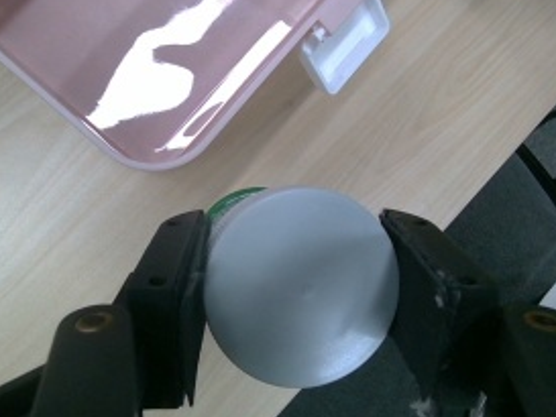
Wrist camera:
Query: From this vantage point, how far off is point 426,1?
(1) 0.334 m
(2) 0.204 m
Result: (1) 0.334 m
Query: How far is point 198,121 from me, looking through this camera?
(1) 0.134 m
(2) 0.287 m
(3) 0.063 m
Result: (2) 0.287 m
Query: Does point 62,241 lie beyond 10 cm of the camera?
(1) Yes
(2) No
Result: (1) Yes
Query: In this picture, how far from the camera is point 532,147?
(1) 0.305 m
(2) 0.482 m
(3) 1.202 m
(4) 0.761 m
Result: (3) 1.202 m
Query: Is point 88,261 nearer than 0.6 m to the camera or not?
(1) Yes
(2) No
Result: (1) Yes
